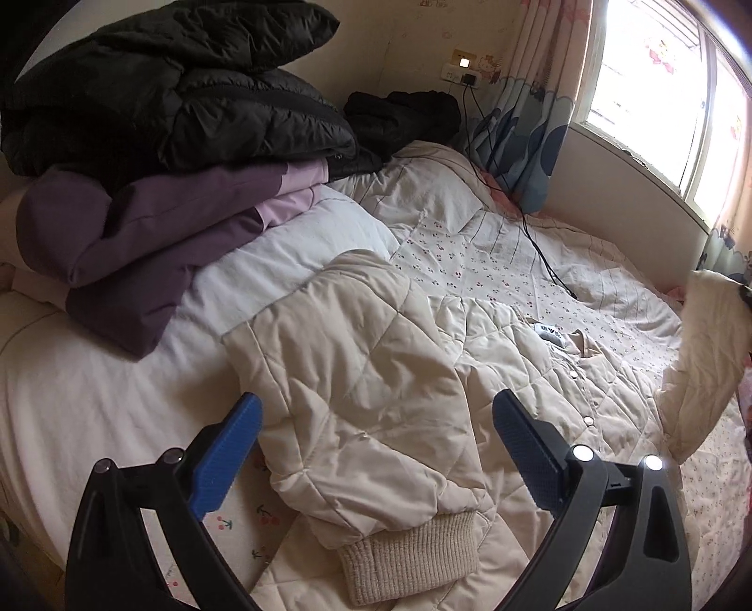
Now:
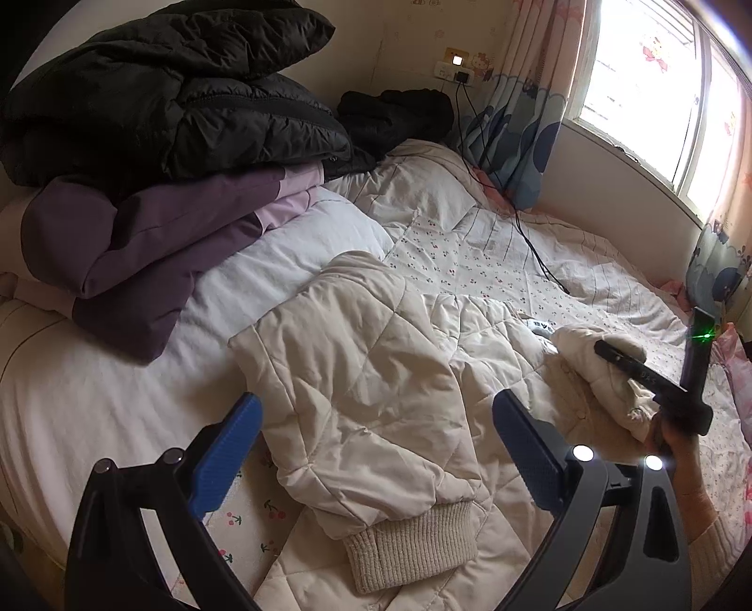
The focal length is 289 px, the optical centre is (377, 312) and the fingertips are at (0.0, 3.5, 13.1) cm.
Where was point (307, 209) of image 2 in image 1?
[311, 207]
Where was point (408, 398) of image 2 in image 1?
[410, 402]
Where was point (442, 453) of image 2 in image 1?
[445, 461]
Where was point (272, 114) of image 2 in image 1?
[274, 106]
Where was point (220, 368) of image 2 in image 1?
[213, 366]
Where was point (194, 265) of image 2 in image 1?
[190, 259]
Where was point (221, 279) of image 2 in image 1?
[219, 276]
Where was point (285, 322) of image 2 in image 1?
[281, 319]
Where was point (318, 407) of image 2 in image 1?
[315, 410]
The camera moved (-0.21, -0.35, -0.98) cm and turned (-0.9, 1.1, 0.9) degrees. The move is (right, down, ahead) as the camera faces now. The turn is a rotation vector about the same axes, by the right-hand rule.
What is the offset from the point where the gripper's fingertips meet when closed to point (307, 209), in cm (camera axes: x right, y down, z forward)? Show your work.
In image 1: (311, 207)
Lens distortion: small
With the camera's turn undone = (311, 207) rotated by (0.9, -1.1, -0.9) degrees = (303, 202)
Parallax in y = 202 - 209 = -7 px, too small to triangulate
Depth ~ 31.1 cm
Right of the camera ~ -8.0 cm
Down from the camera ~ -11.8 cm
Offset = (right, down, depth) - fingertips = (-8.0, -11.8, 31.1) - (0.0, 3.5, 13.1) = (-8.0, -15.3, 18.0) cm
Between the fingers? no
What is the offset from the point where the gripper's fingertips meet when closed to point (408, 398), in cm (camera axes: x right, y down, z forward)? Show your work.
In image 1: (410, 402)
Lens distortion: small
With the camera's turn undone = (410, 402) rotated by (0.9, -1.1, -0.9) degrees = (406, 396)
Parallax in x = 406 - 408 = -2 px, too small to triangulate
Depth ~ 20.7 cm
Right of the camera ~ 2.3 cm
Down from the camera ~ 6.4 cm
Offset = (right, down, depth) - fingertips = (2.3, 6.4, 20.7) - (0.0, 3.5, 13.1) = (2.3, 2.9, 7.6) cm
Between the fingers? no
